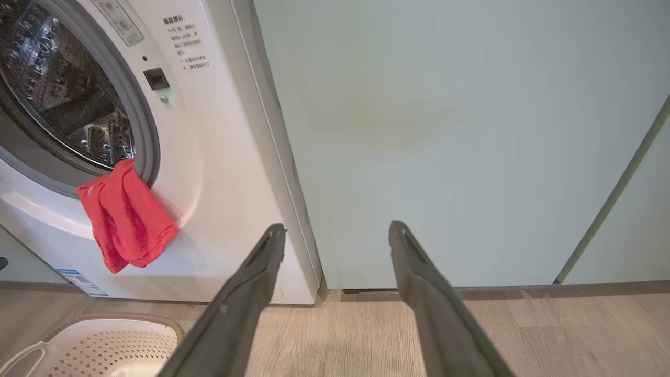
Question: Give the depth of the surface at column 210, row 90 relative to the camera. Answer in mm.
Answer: 262 millimetres

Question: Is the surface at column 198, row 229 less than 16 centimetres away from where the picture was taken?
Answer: no

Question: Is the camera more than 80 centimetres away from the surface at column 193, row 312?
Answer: no

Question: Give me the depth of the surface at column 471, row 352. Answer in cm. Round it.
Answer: 5 centimetres

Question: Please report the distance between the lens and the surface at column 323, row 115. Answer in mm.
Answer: 278 millimetres

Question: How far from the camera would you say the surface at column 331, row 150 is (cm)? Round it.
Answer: 30 centimetres

